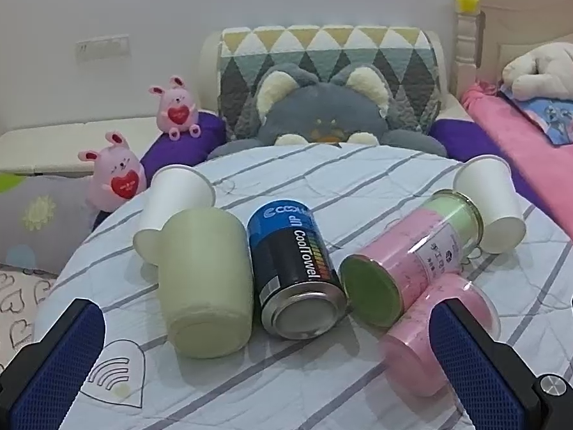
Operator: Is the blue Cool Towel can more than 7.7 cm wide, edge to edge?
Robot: no
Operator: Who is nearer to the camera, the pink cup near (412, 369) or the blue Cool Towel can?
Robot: the pink cup
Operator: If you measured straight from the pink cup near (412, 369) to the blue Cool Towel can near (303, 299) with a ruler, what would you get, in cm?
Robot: 8.8 cm
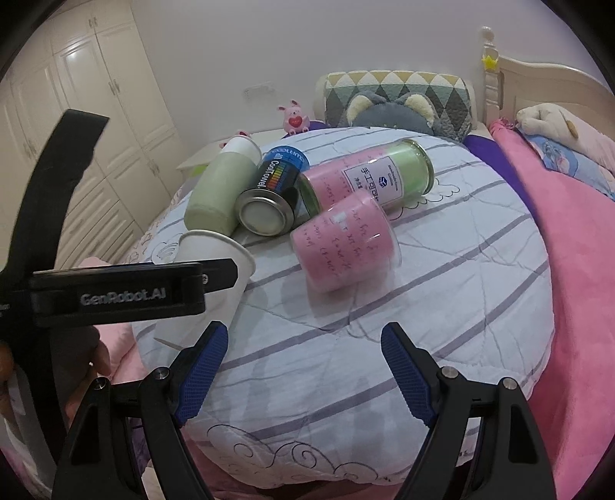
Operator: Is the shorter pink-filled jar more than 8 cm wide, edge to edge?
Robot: no
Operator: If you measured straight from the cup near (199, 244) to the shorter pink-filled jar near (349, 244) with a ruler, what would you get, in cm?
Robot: 10.7 cm
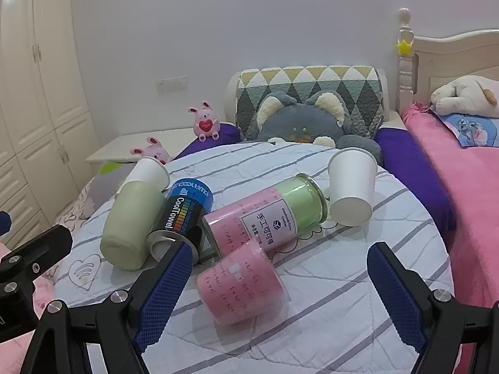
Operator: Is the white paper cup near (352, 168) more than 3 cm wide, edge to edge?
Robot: yes
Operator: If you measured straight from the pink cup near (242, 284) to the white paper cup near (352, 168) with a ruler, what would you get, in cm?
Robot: 19.5 cm
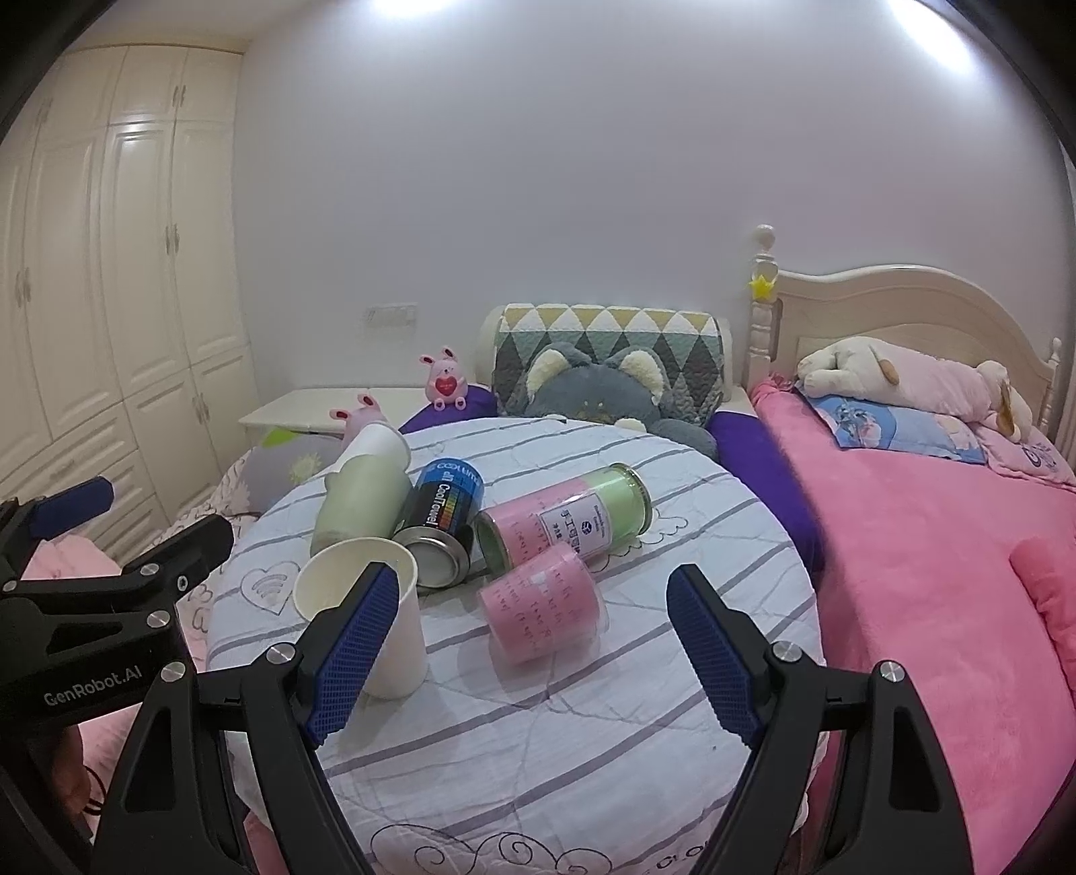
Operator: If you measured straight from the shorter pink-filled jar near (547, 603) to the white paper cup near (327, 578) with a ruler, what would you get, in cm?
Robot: 13.0 cm
